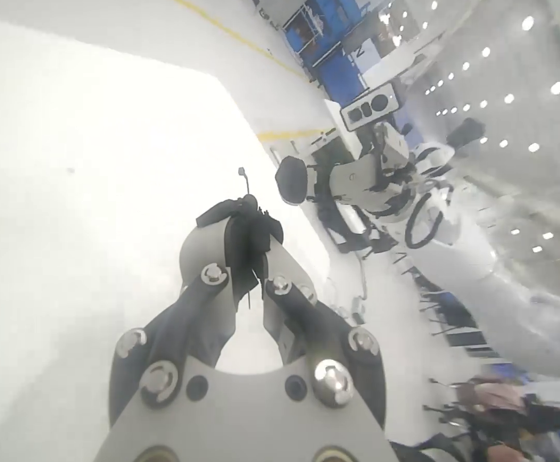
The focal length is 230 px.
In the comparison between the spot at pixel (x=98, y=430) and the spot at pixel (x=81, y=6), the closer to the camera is the spot at pixel (x=98, y=430).
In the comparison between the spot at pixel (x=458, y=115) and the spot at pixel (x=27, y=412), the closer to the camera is the spot at pixel (x=27, y=412).
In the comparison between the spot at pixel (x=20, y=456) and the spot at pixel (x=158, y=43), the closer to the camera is the spot at pixel (x=20, y=456).
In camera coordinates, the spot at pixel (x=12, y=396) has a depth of 13.9 centimeters.
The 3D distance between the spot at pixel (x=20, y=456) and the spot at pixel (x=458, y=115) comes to 707.4 centimeters.
